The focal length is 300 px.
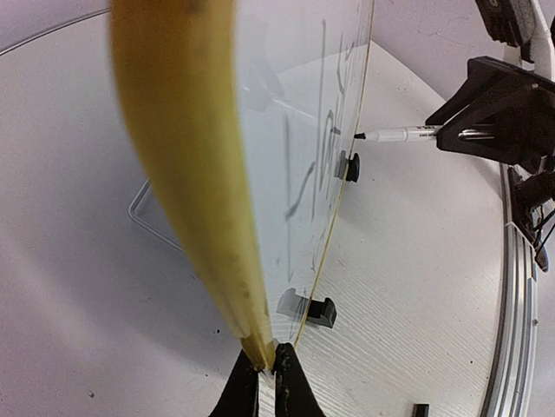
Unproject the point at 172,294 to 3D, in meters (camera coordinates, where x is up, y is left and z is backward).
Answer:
(-0.064, 0.068, -0.191)

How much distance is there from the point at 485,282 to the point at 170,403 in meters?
0.389

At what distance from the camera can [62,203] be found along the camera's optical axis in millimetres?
191

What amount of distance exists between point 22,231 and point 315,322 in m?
0.235

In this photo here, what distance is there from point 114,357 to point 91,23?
41.3 centimetres

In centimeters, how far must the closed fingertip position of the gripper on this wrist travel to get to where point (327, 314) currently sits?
11.7

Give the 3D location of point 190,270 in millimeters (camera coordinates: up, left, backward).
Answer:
(-49, 57, -204)

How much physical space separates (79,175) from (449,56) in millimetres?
730

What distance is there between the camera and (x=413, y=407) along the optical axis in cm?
19.9

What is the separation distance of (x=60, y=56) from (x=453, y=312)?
54.3cm

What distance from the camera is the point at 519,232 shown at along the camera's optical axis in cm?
40.2

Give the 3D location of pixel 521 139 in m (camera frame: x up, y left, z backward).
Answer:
(0.046, -0.183, -0.157)

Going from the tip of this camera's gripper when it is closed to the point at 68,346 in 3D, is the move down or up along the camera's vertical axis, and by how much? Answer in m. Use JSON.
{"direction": "down", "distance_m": 0.041}

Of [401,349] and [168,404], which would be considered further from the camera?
[401,349]

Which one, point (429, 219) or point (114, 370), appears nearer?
point (114, 370)

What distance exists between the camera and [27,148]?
0.198 m

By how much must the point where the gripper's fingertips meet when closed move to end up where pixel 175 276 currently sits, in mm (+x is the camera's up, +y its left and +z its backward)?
(0, 67, -105)

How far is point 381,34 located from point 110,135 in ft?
2.127

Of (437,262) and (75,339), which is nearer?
(75,339)

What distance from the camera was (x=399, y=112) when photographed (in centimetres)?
44.2

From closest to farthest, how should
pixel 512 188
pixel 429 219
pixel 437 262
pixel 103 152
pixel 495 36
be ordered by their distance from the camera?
1. pixel 495 36
2. pixel 103 152
3. pixel 437 262
4. pixel 429 219
5. pixel 512 188

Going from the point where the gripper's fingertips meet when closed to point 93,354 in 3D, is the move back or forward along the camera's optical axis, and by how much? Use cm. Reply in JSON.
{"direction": "forward", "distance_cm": 5.7}

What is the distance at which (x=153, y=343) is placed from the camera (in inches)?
6.67

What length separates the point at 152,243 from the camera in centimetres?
20.4

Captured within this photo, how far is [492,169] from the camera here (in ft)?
1.645

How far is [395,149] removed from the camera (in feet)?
1.232

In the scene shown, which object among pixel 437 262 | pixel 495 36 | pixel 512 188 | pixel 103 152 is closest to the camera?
pixel 495 36
